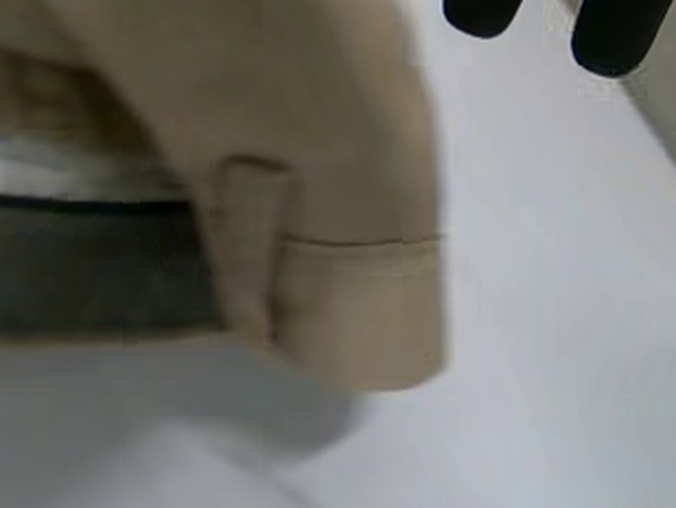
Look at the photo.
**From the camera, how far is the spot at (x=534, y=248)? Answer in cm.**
About 45.6 cm from the camera.

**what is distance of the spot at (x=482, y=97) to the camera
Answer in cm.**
That's 52.7 cm.

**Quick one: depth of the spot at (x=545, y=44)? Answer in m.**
Somewhere near 0.637 m.

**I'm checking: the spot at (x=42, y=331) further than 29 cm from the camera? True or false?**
False

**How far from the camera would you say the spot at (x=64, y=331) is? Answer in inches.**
It's 9.2 in away.

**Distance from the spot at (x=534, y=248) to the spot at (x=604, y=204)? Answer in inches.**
Somewhere around 4.7 in.

